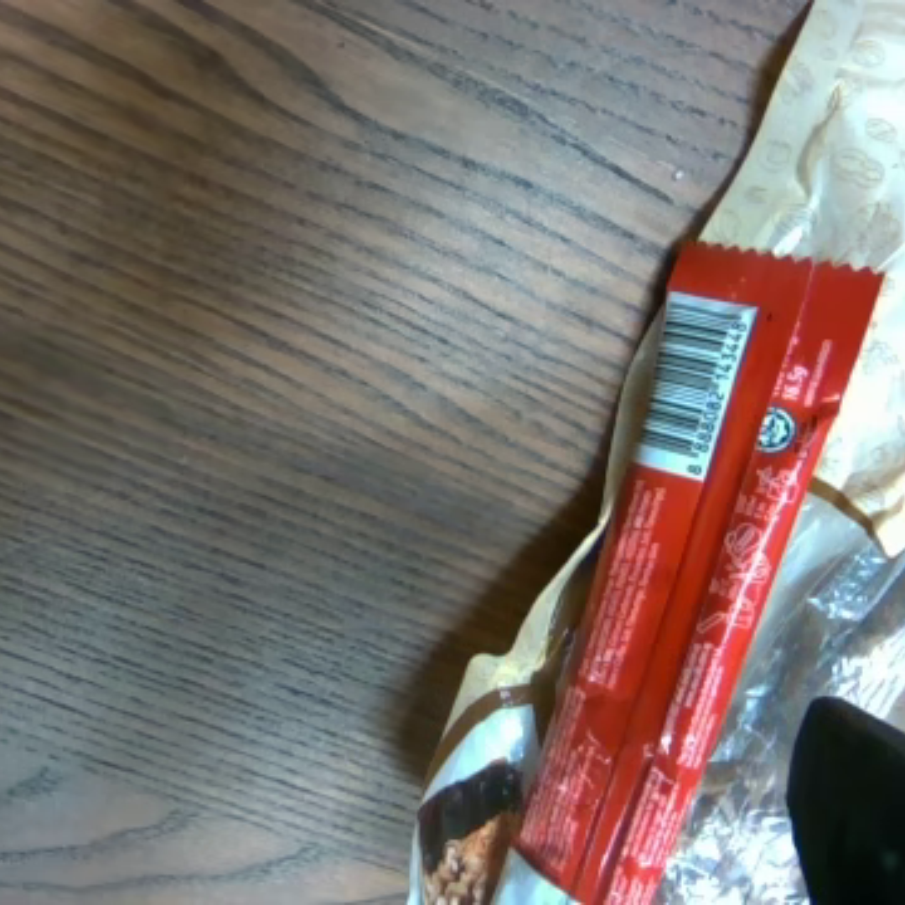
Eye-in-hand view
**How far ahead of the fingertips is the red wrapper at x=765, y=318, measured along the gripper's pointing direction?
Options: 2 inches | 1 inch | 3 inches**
3 inches

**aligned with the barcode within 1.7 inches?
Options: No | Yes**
No

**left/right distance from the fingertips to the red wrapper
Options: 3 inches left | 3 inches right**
3 inches right

